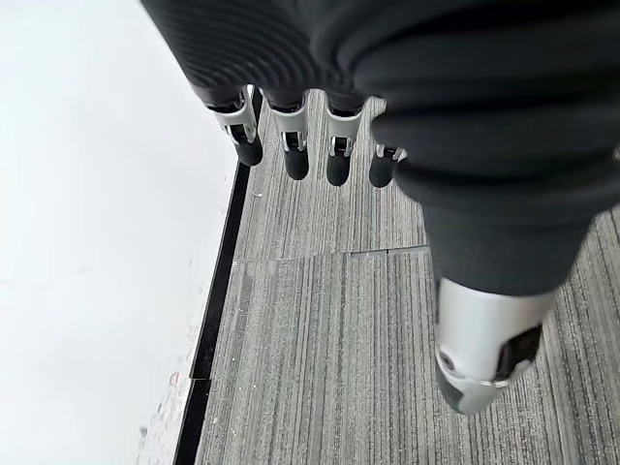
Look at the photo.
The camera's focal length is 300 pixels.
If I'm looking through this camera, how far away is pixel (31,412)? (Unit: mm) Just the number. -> 439
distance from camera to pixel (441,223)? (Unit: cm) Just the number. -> 6.1
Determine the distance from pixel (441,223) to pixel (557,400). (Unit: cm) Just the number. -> 51.6
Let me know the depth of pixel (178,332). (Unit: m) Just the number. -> 0.669
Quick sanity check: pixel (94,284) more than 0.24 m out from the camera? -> Yep.
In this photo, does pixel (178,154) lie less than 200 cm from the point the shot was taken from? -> Yep.
